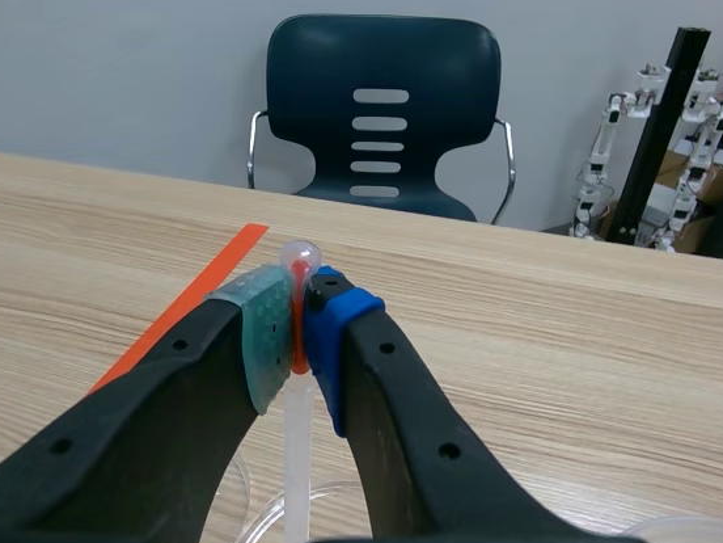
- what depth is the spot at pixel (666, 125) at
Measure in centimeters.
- 145.8 cm
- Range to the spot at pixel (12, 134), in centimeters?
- 94.2 cm
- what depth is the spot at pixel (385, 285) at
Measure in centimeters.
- 37.1 cm
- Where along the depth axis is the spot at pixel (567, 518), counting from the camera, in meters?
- 0.230 m
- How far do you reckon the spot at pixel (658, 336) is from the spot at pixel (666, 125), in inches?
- 54.3 in
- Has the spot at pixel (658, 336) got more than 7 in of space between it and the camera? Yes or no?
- Yes
